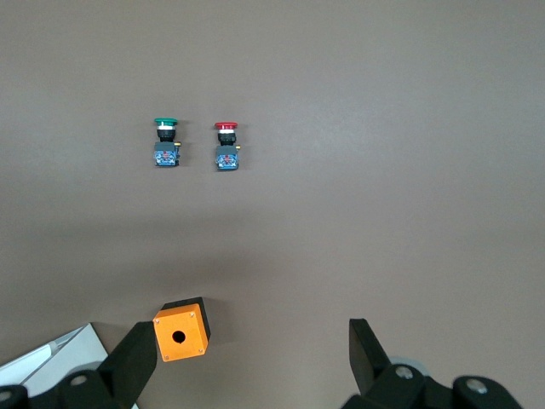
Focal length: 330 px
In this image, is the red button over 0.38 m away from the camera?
Yes
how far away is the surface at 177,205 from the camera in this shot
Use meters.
0.581 m
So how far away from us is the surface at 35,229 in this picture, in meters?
0.582 m
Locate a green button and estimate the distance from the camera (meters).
166,144, 0.539 m
